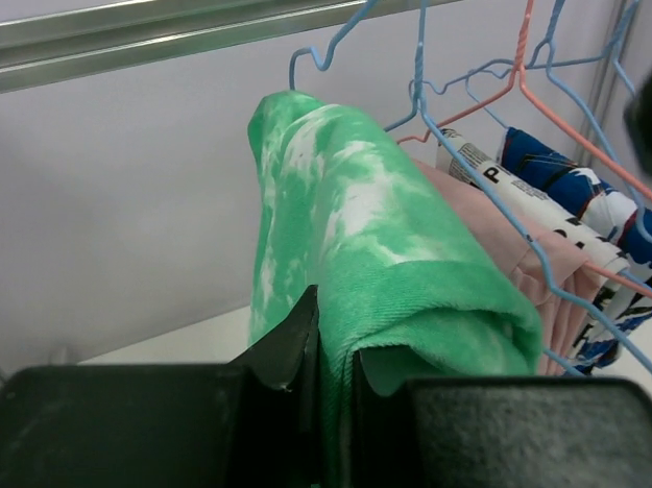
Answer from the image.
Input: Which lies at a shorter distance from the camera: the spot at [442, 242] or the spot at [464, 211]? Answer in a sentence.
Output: Of the spot at [442, 242] and the spot at [464, 211], the one in front from the camera's view is the spot at [442, 242].
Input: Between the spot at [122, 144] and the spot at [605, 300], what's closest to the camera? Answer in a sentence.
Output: Checking the spot at [122, 144] against the spot at [605, 300], the one with less depth is the spot at [605, 300].
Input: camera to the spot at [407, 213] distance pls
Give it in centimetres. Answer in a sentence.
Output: The distance from the camera to the spot at [407, 213] is 12.2 cm.
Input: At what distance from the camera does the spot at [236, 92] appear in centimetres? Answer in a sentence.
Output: The distance from the camera to the spot at [236, 92] comes out to 56.6 cm.
